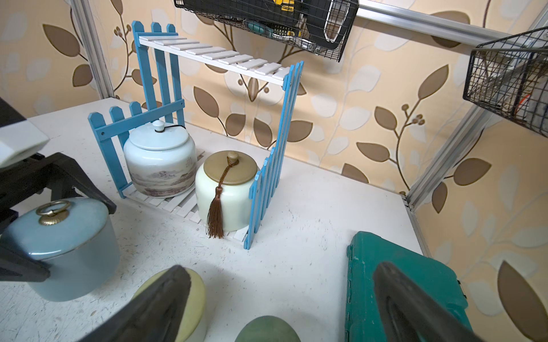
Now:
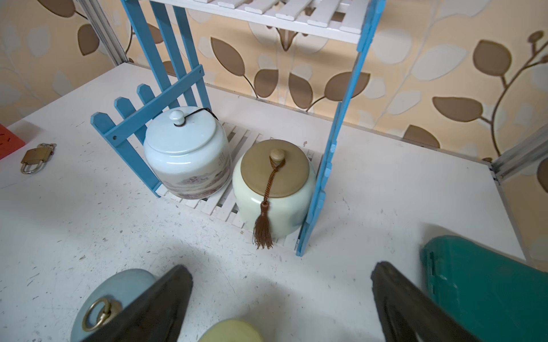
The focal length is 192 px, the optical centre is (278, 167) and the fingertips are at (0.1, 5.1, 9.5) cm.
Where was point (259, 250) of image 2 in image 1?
[211, 241]
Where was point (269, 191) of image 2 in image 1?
[223, 179]
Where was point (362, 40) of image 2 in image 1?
[283, 84]
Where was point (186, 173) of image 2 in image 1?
[157, 166]
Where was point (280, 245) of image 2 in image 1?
[230, 237]
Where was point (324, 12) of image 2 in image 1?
[266, 68]
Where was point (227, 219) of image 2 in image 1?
[186, 216]
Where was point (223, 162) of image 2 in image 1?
[190, 165]
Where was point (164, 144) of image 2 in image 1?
[144, 142]
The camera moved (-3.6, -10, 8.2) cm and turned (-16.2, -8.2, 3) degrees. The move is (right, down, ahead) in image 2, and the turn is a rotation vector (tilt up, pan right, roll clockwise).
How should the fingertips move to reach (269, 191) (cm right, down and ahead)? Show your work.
In image 1: (223, 179)
Lens distortion: small
With the camera's turn undone = (223, 179) rotated by (16.2, 8.2, -3) degrees = (250, 127)
Shift in y = 127 − 191 = -64 px
Pixels from centre = 127 − 167 = -40 px
Depth = (focal length × move down − pixels from centre × move ahead) ÷ shift = (192 × (-10) − (-40) × 8.2) ÷ (-64) = (-1920 − (-328)) ÷ (-64) = -1592 ÷ (-64) = 24.9 cm
Right of the camera ≈ -1.1 cm
Down from the camera ≈ 2.9 cm
From the fingertips = (right, down, depth) − fingertips = (-1.1, 2.9, 24.9) − (0.1, 5.1, 9.5) = (-1.2, -2.2, 15.4) cm
Would the fingertips close on that exact spot? no
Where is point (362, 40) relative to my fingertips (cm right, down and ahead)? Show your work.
In image 1: (283, 84)
Lens distortion: small
With the camera's turn undone = (283, 84) rotated by (16.2, 8.2, -3) degrees = (308, 5)
Shift in x = 308 − 362 = -54 px
Pixels from centre = 308 − 278 = 30 px
Depth = (focal length × move right − pixels from centre × move ahead) ÷ shift = (192 × (-3.6) − 30 × 8.2) ÷ (-54) = (-691.2 − 246) ÷ (-54) = -937.2 ÷ (-54) = 17.4 cm
Right of the camera ≈ 7.6 cm
Down from the camera ≈ -10.7 cm
From the fingertips = (right, down, depth) − fingertips = (7.6, -10.7, 17.4) − (0.1, 5.1, 9.5) = (7.5, -15.8, 7.9) cm
Would the fingertips close on that exact spot? no
